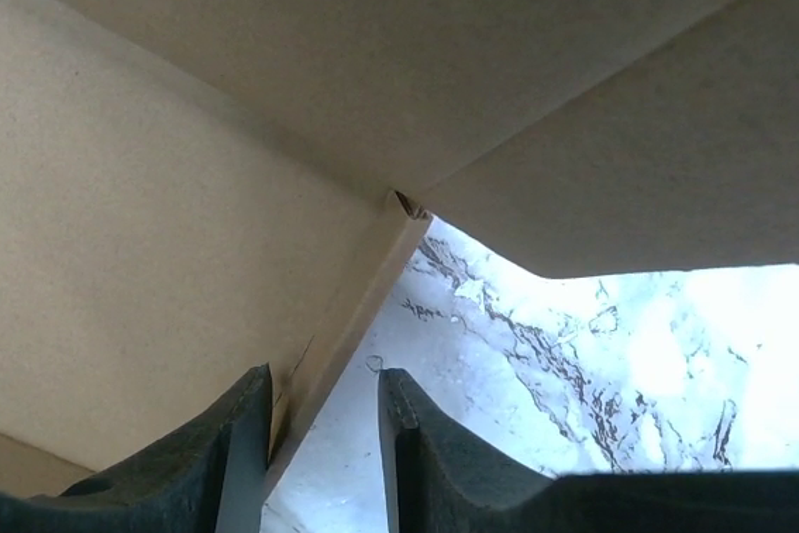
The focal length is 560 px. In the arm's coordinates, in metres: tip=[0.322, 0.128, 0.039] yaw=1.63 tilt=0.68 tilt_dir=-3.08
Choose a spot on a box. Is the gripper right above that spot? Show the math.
Box: pixel (109, 250)
Spot straight below the gripper: (325, 376)
Gap right in the image ~ -0.062 m
Gap up in the image ~ 0.033 m
Image right, in the arm's axes = (cos(yaw), sin(yaw)) = (cos(1.63), sin(1.63)) = (-0.059, 0.998)
Image up, in the arm's axes = (-sin(yaw), cos(yaw)) = (-0.998, -0.059)
Move = gap right * image right + gap up * image up = -0.062 * (-0.059, 0.998) + 0.033 * (-0.998, -0.059) = (-0.029, -0.064) m
New position = tip + move = (0.322, 0.128) + (-0.029, -0.064) = (0.293, 0.064) m
Length of the move = sqrt((-0.029)**2 + (-0.064)**2) = 0.070 m
Lined up (within 0.02 m)? 0.070 >= 0.02, so no
